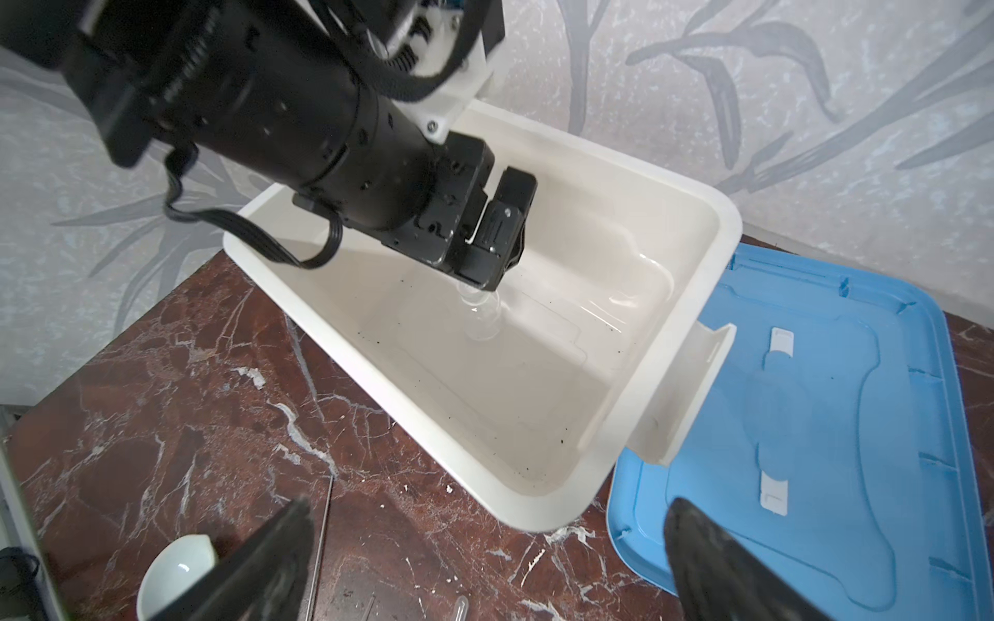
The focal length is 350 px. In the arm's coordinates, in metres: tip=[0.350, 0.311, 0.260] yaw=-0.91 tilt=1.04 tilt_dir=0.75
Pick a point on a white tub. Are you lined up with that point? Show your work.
White tub: pixel (526, 408)
Going straight down, the gripper lands at: (505, 527)
Error right in the image ≈ 0.011 m
Error up in the image ≈ 0.103 m
Image right, in the arm's axes = (cos(yaw), sin(yaw)) = (cos(-0.91), sin(-0.91)) = (0.614, -0.790)
Image up, in the arm's axes = (-sin(yaw), cos(yaw)) = (0.790, 0.614)
Move = error right × image right + error up × image up = 0.011 × (0.614, -0.790) + 0.103 × (0.790, 0.614) = (0.088, 0.055) m
New position = tip + move = (0.350, 0.311) + (0.088, 0.055) = (0.438, 0.366) m
Length of the move = √(0.088² + 0.055²) = 0.104 m
Lined up (within 0.02 m)? 0.104 ≥ 0.02, so no
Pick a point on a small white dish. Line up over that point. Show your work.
Small white dish: pixel (188, 557)
Going straight down, the gripper lands at: (505, 527)
Error right in the image ≈ -0.299 m
Error up in the image ≈ -0.011 m
Image right, in the arm's axes = (cos(yaw), sin(yaw)) = (cos(-0.91), sin(-0.91)) = (0.614, -0.790)
Image up, in the arm's axes = (-sin(yaw), cos(yaw)) = (0.790, 0.614)
Move = error right × image right + error up × image up = -0.299 × (0.614, -0.790) + (-0.011) × (0.790, 0.614) = (-0.192, 0.229) m
New position = tip + move = (0.350, 0.311) + (-0.192, 0.229) = (0.158, 0.540) m
Length of the move = √((-0.192)² + 0.229²) = 0.299 m
Lined up before moving (within 0.02 m)? 0.299 ≥ 0.02, so no
